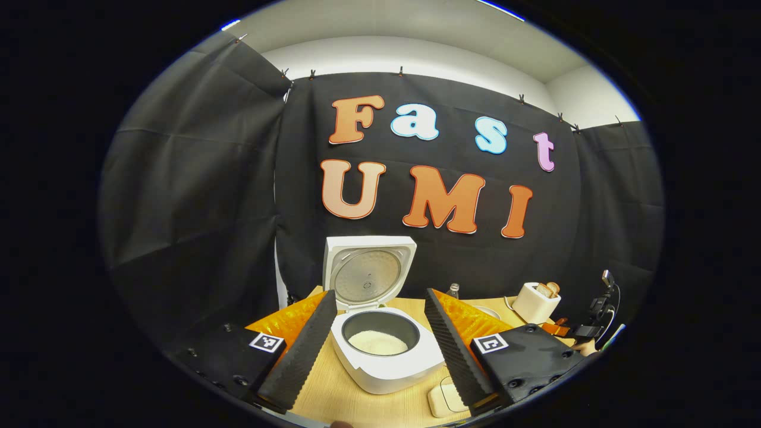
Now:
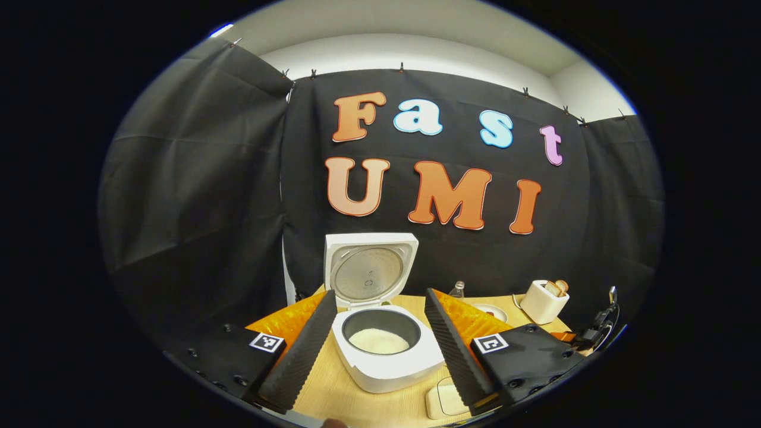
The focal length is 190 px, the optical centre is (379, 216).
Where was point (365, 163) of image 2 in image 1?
[361, 166]
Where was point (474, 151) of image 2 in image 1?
[469, 157]
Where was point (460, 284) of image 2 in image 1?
[455, 286]
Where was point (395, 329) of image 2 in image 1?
[393, 331]
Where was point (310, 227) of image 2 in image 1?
[303, 230]
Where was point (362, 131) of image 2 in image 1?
[359, 134]
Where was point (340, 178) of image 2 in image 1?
[335, 180]
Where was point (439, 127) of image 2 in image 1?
[435, 132]
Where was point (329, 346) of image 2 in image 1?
[328, 347]
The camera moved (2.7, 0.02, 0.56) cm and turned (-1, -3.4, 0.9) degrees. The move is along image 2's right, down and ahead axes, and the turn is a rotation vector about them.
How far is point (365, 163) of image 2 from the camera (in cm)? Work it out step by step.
Match in image 1: (361, 166)
Lens distortion: too large to triangulate
Depth by eye ~ 84.7 cm
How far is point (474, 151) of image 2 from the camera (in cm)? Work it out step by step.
Match in image 1: (469, 157)
Lens distortion: too large to triangulate
Depth by eye ~ 74.9 cm
